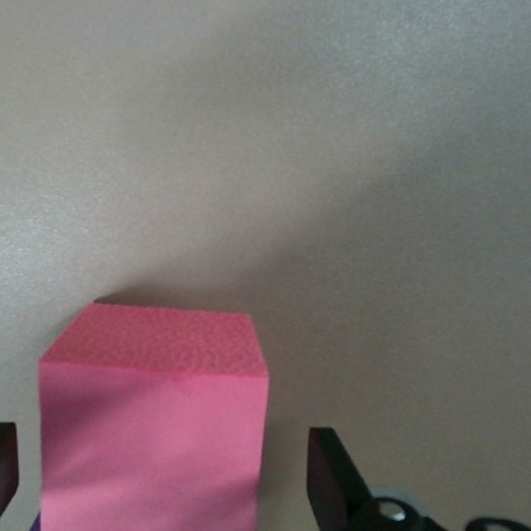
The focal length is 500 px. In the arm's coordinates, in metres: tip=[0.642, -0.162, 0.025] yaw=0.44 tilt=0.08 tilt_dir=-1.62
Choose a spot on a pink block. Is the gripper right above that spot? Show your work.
Pink block: pixel (155, 444)
Going straight down, the gripper lands at: (163, 452)
Error right in the image ≈ 0.001 m
Error up in the image ≈ 0.019 m
Image right, in the arm's axes = (cos(yaw), sin(yaw)) = (cos(0.44), sin(0.44)) = (0.905, 0.426)
Image up, in the arm's axes = (-sin(yaw), cos(yaw)) = (-0.426, 0.905)
Move = error right × image right + error up × image up = 0.001 × (0.905, 0.426) + 0.019 × (-0.426, 0.905) = (-0.007, 0.018) m
New position = tip + move = (0.642, -0.162) + (-0.007, 0.018) = (0.635, -0.144) m
Distance to move = √((-0.007)² + 0.018²) = 0.019 m
Lined up (within 0.02 m)? 0.019 < 0.02, so yes
